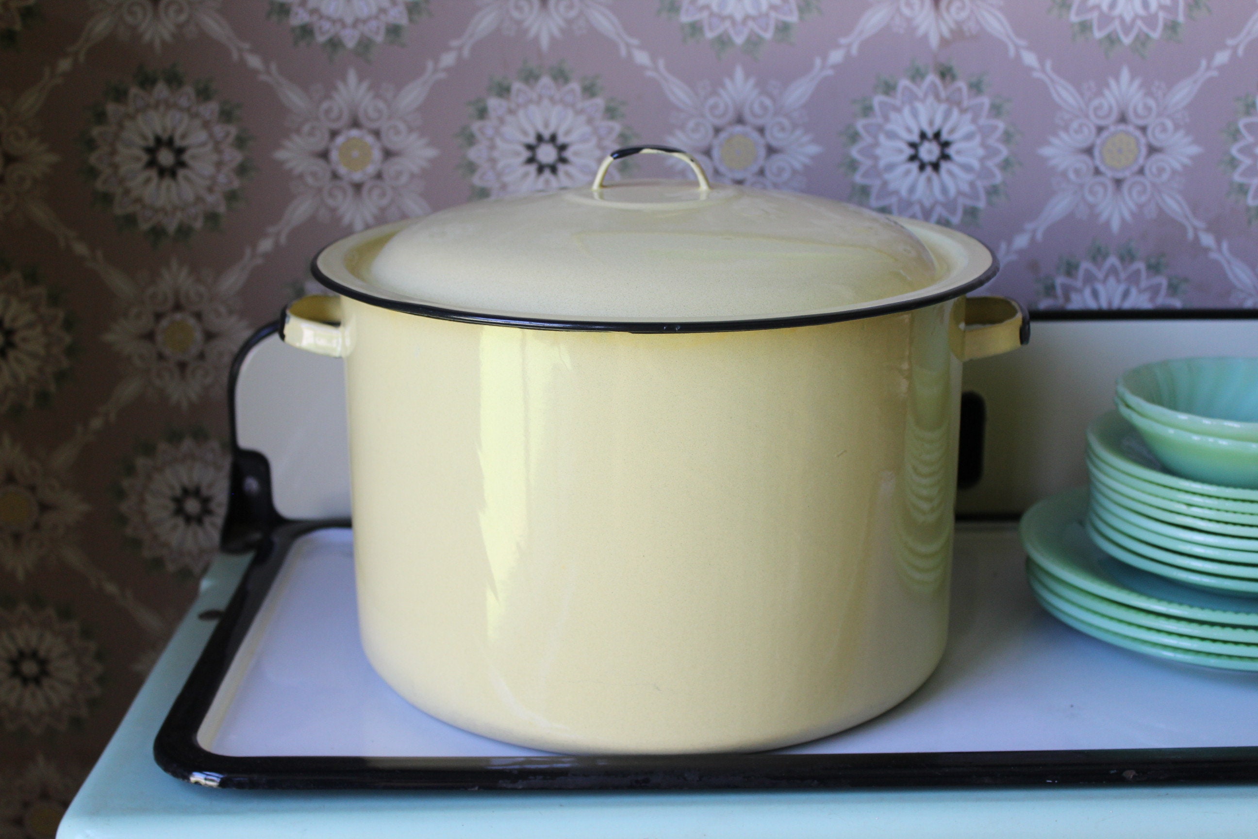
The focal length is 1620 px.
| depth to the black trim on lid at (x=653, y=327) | 806 millimetres |
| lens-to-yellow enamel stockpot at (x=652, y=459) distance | 842 millimetres |
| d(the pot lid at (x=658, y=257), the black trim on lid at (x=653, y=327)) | 74 millimetres |
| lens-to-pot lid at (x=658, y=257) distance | 868 millimetres |
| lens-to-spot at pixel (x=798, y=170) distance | 1216 millimetres |
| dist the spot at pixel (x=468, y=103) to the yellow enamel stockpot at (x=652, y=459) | 453 millimetres |
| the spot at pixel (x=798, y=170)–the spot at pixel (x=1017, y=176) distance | 164 millimetres |
